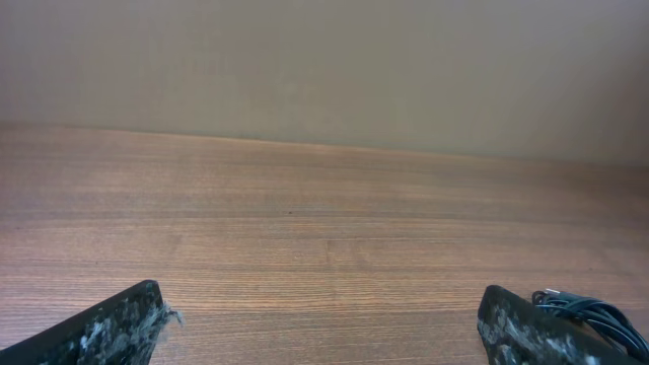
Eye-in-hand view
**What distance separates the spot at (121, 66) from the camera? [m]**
0.527 m

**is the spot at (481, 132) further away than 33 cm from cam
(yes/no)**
yes

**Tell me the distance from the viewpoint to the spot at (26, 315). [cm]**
26.0 cm

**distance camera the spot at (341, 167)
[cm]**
55.6 cm

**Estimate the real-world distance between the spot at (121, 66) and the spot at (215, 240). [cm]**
36.6 cm

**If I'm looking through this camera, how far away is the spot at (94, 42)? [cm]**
50.4 cm

